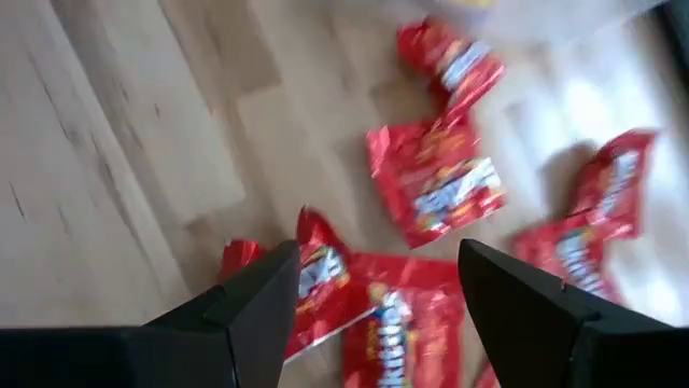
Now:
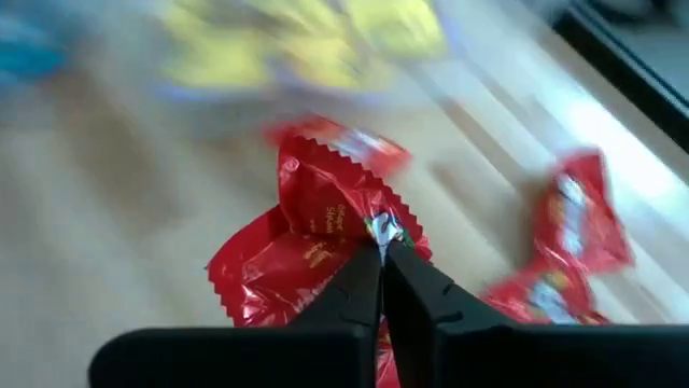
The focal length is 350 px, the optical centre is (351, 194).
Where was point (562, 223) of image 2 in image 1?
[600, 189]
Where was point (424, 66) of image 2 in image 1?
[525, 6]
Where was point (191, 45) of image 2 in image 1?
out of view
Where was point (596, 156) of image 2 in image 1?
[647, 137]
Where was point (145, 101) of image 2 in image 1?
out of view
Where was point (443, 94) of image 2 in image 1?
[534, 40]
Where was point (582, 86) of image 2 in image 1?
[648, 70]
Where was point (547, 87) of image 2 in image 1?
[620, 62]
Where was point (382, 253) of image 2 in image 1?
on the gripper
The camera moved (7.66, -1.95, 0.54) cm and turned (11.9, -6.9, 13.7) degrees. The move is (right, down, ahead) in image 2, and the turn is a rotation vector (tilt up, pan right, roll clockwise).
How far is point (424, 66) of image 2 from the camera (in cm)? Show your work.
Same point in image 1: (525, 6)
Lens distortion: small
With the camera's turn undone = (525, 6) rotated by (-11.9, 6.9, -13.7) degrees = (520, 45)
Disparity in x = 520 - 424 = 96 px
Pixels from centre = 520 - 351 = 169 px
Depth = (focal length × move right - pixels from centre × move ahead) / disparity = (350 × 7.66 - 169 × 0.54) / 96 = (2681 - 91.26) / 96 = 2589.74 / 96 = 27.0 cm
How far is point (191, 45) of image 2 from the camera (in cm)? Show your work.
Same point in image 1: out of view, so can't triangulate
Depth ≈ 19.7 cm
